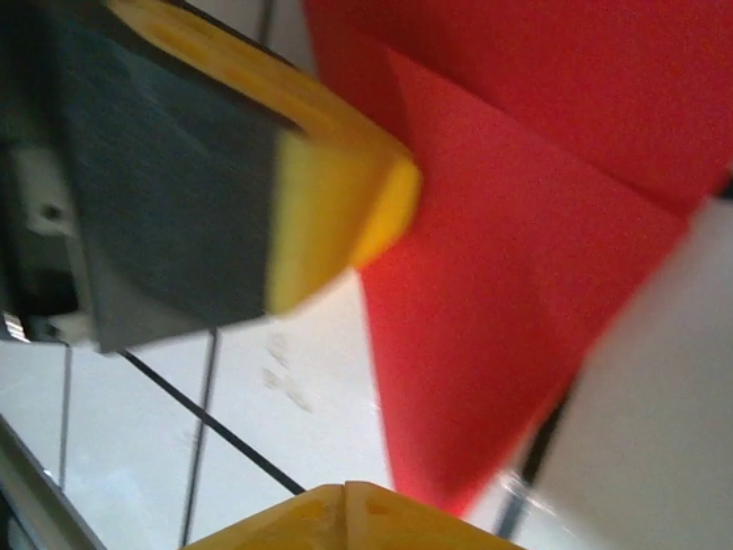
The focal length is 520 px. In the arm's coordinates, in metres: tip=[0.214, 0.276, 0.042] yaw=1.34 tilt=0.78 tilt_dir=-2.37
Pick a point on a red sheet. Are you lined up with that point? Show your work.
Red sheet: at (561, 184)
Going straight down, the gripper lands at: (431, 464)
Error right in the picture ≈ 0.028 m
Error up in the picture ≈ 0.058 m
Picture right, in the arm's axes = (cos(yaw), sin(yaw)) = (cos(1.34), sin(1.34)) = (0.229, 0.973)
Picture up, in the arm's axes = (-sin(yaw), cos(yaw)) = (-0.973, 0.229)
Move = error right × picture right + error up × picture up = 0.028 × (0.229, 0.973) + 0.058 × (-0.973, 0.229) = (-0.050, 0.041) m
Target = tip + move = (0.214, 0.276) + (-0.050, 0.041) = (0.164, 0.317) m
Distance to move = √((-0.050)² + 0.041²) = 0.065 m
Lined up (within 0.02 m)? 0.065 ≥ 0.02, so no
